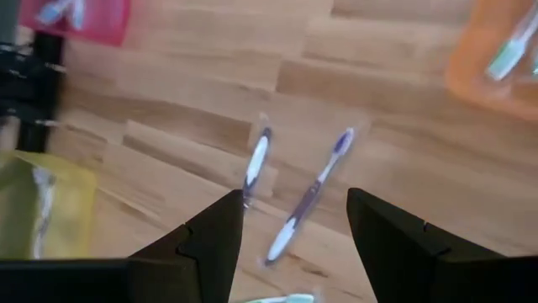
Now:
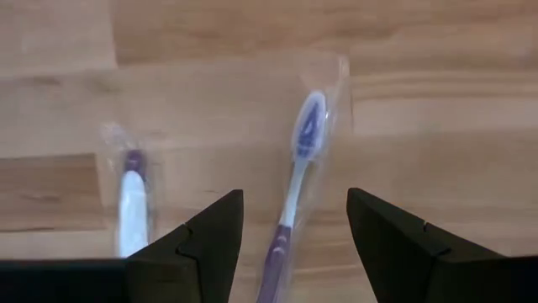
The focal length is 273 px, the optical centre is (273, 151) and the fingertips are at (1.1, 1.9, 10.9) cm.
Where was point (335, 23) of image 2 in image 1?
[370, 101]
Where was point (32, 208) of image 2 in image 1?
[219, 138]
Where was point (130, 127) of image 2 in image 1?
[270, 117]
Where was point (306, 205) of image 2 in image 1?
[331, 175]
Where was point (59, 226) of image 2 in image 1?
[227, 150]
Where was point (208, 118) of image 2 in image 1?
[303, 123]
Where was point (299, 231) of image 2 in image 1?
[324, 186]
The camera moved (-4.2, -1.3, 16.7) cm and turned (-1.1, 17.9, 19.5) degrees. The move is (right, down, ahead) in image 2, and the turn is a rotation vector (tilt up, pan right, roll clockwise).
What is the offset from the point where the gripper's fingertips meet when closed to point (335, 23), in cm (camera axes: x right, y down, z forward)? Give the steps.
In image 1: (370, 101)
Lens distortion: small
Corrected for the turn = (370, 101) rotated by (1.1, -17.9, -19.5) degrees = (261, 84)
Disparity in x = 261 - 335 = -74 px
Pixels from centre = 261 - 273 = -12 px
Depth = (focal length * move right - pixels from centre * move ahead) / disparity = (273 * (-4.2) - (-12) * 16.7) / (-74) = (-1146.6 - (-200.4)) / (-74) = -946.2 / (-74) = 12.8 cm
Right of the camera = (x - centre x) * depth / focal length = (335 - 273) * 12.8 / 273 = 2.9 cm
Down from the camera = (y - centre y) * depth / focal length = (23 - 151) * 12.8 / 273 = -6.0 cm
From the fingertips = (right, down, depth) - fingertips = (2.9, -6.0, 12.8) - (1.1, 1.9, 10.9) = (1.8, -7.9, 1.9) cm
If I closed now, would that point be between the fingertips? no
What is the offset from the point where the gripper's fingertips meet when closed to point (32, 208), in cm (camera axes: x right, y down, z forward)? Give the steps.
In image 1: (219, 138)
Lens distortion: small
Corrected for the turn = (219, 138) rotated by (1.1, -17.9, -19.5) degrees = (120, 168)
Disparity in x = 120 - 32 = 88 px
Pixels from centre = 120 - 273 = -153 px
Depth = (focal length * move right - pixels from centre * move ahead) / disparity = (273 * (-4.2) - (-153) * 16.7) / 88 = (-1146.6 - (-2555.1)) / 88 = 1408.5 / 88 = 16.0 cm
Right of the camera: about -14.4 cm
Down from the camera: about 3.4 cm
From the fingertips = (right, down, depth) - fingertips = (-14.4, 3.4, 16.0) - (1.1, 1.9, 10.9) = (-15.5, 1.5, 5.1) cm
If I closed now, would that point be between the fingertips? no
